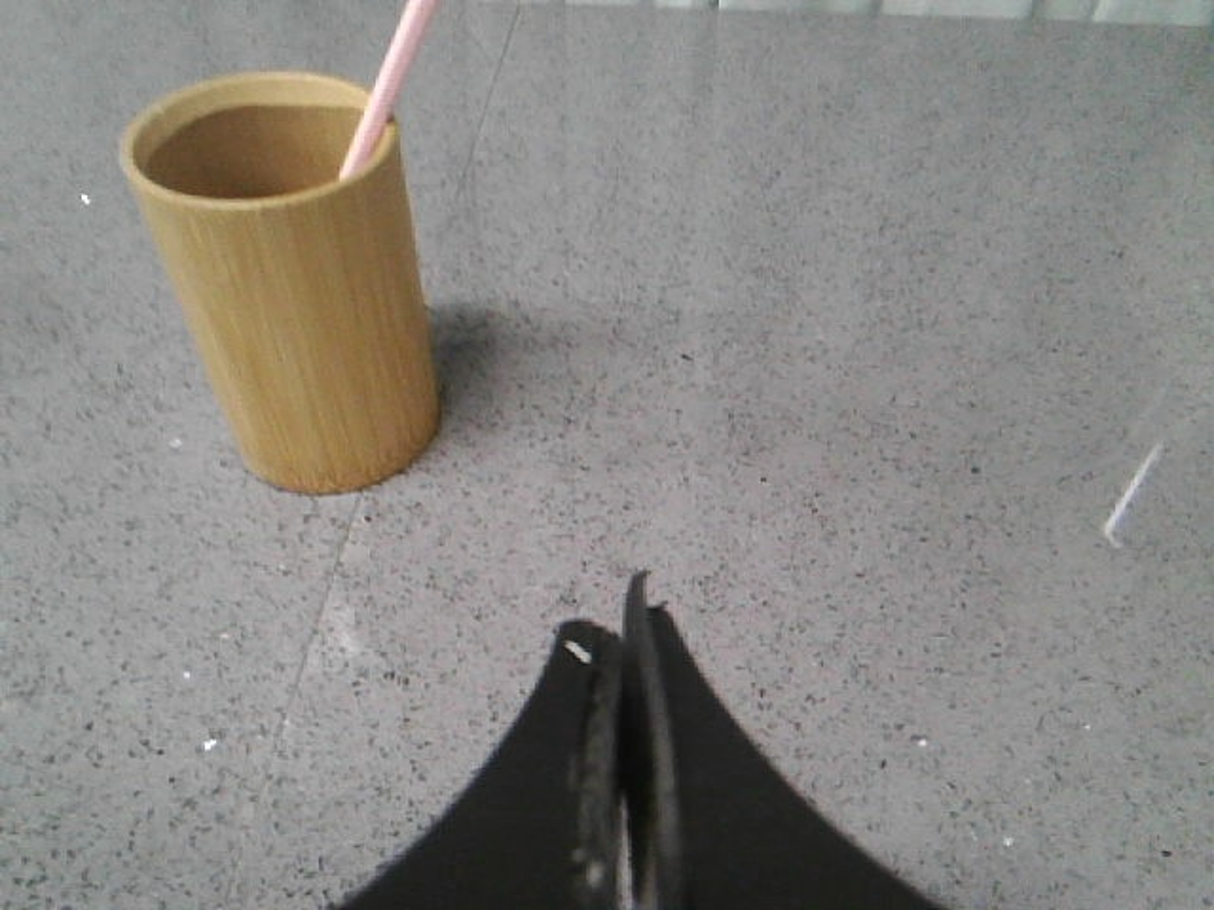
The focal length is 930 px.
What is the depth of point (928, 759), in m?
0.291
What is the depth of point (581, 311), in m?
0.437
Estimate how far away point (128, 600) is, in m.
0.328
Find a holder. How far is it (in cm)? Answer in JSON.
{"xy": [294, 285], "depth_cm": 28.8}
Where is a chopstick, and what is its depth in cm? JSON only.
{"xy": [389, 86], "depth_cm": 29.0}
